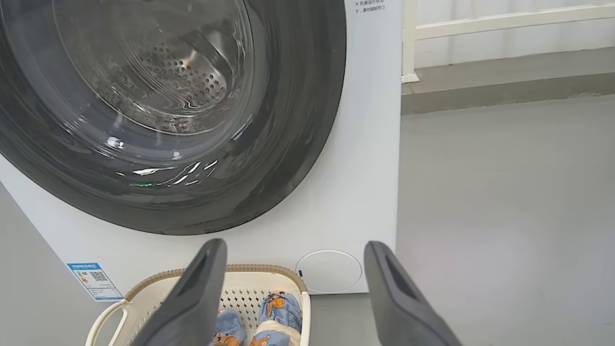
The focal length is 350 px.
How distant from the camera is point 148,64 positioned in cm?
45.6

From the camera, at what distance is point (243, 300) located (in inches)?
21.76

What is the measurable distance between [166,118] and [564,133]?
3.289 ft

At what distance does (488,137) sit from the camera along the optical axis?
1.013 metres

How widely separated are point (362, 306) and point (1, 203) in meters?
1.222

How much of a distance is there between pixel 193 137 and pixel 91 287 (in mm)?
388

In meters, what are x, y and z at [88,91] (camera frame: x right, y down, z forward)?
(-0.296, -0.110, 0.464)

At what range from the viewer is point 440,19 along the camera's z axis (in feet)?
4.077

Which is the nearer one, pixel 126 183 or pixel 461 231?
pixel 126 183

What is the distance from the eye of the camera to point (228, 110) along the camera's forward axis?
45.1cm

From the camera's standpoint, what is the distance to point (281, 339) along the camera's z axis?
0.443m

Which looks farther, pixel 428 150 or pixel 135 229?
pixel 428 150

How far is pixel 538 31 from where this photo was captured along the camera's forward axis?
1311 millimetres

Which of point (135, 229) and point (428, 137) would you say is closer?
point (135, 229)

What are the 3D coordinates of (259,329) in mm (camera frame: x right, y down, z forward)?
(-65, 216, 474)

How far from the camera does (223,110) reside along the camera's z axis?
0.457 metres

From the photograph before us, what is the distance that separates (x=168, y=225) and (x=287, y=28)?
0.305 m
